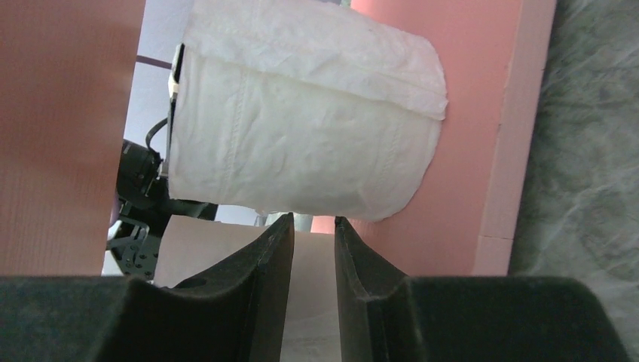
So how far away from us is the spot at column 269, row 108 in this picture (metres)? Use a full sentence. The spot at column 269, row 108 has a depth from the camera of 0.116 m.
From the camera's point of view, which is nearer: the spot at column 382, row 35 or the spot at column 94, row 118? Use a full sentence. In this photo, of the spot at column 382, row 35 and the spot at column 94, row 118, the one closer to the camera is the spot at column 382, row 35.
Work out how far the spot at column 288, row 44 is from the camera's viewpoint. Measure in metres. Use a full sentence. In this image, the depth of the spot at column 288, row 44 is roughly 0.115 m.
